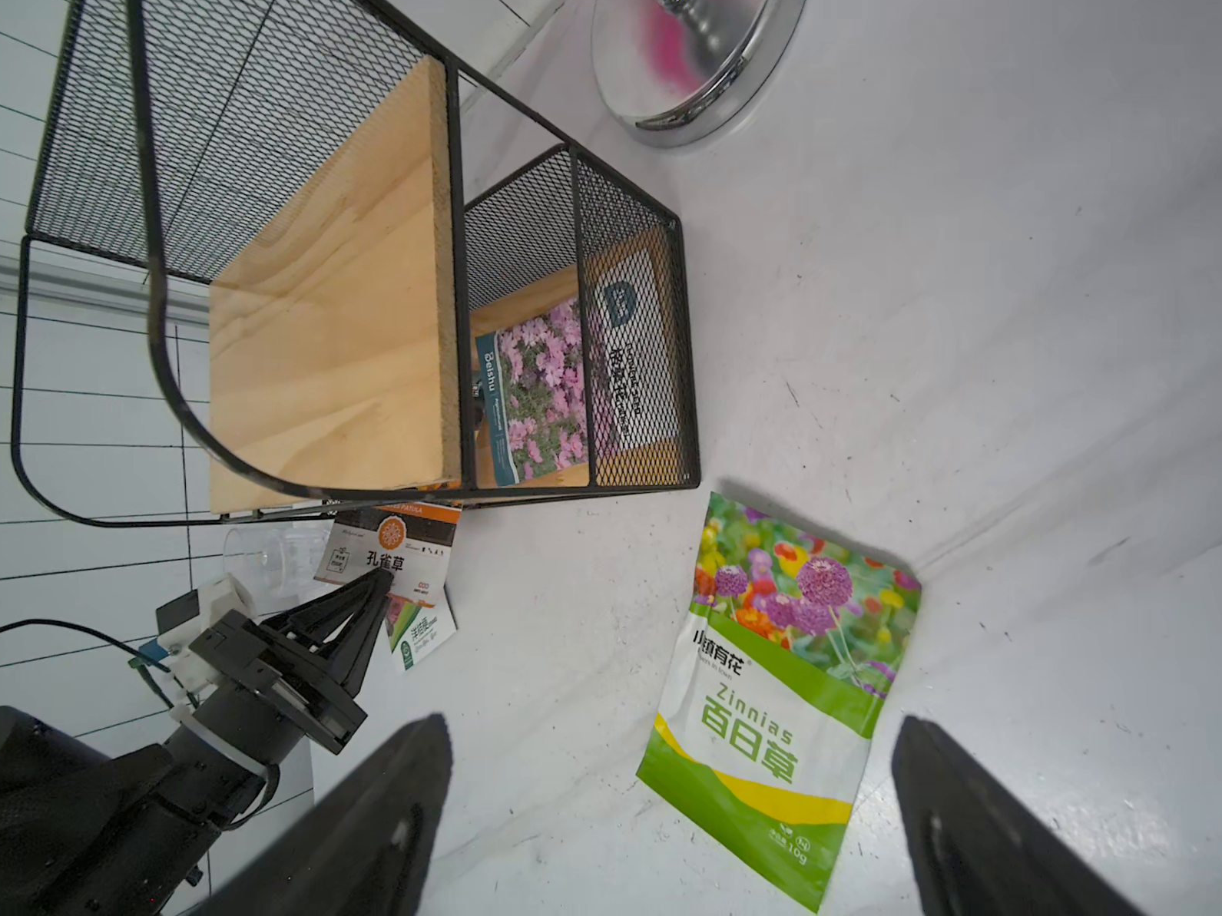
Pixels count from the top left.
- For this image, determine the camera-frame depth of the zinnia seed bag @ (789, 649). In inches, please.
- Close to 10.9 inches.
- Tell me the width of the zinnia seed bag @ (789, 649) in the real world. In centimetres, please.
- Around 11.6 centimetres across.
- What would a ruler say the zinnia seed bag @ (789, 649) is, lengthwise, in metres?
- 0.178 metres.
